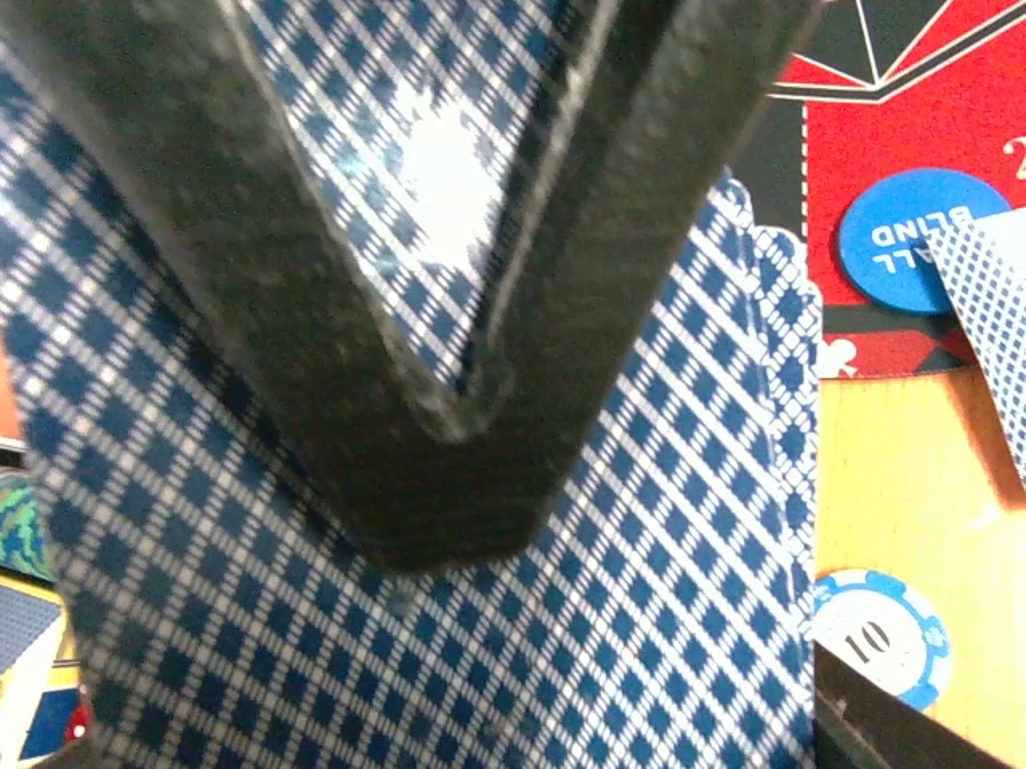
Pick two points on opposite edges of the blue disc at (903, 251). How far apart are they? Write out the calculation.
Actual size ≈ 4.9 cm
Endpoints: (875, 301), (950, 170)
Size in pixels = sqrt((950 - 875)^2 + (301 - 170)^2) = 151 px
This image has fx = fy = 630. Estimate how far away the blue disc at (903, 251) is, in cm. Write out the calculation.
Distance from the camera = focal length * actual size / size in pixels = 630 * 4.9 / 151 = 20.4 cm
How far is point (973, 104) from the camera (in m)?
0.203
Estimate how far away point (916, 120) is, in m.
0.207
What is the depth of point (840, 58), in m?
0.222
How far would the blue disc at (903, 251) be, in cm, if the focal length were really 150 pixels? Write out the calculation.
Distance from the camera = focal length * actual size / size in pixels = 150 * 4.9 / 151 = 4.9 cm
